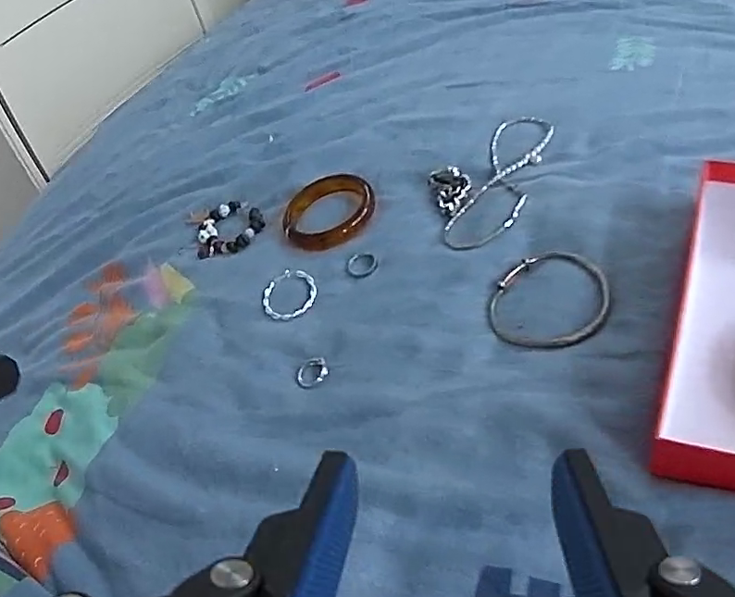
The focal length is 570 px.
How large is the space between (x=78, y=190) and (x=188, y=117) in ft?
0.595

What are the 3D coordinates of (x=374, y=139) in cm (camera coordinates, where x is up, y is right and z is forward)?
(14.2, 0.4, 49.5)

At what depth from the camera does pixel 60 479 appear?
35.8cm

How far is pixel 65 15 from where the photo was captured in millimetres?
1118

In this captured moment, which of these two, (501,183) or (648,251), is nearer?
(648,251)

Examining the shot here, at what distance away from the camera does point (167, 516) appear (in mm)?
301

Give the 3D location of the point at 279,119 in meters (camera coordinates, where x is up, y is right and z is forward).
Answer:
(0.197, -0.102, 0.607)

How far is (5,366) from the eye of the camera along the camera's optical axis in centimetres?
22.9

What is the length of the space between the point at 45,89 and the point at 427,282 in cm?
121.0

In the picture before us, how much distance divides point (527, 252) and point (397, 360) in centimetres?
10.7

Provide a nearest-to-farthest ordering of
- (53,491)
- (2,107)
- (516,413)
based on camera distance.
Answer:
1. (516,413)
2. (53,491)
3. (2,107)

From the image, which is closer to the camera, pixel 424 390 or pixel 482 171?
pixel 424 390

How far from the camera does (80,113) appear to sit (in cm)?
122.6

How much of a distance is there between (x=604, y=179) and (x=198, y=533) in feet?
1.138

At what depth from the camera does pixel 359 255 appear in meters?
0.401

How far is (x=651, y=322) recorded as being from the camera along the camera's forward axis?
0.910 ft

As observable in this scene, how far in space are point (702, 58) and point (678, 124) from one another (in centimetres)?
15.5

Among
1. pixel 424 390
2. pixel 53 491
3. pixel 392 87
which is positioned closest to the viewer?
pixel 424 390

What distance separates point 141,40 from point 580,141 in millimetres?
1356

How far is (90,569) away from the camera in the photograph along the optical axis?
29.4cm

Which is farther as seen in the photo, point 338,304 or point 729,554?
point 338,304

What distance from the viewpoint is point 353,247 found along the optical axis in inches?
16.18

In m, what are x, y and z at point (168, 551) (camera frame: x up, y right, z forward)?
(-0.139, -0.117, 0.284)
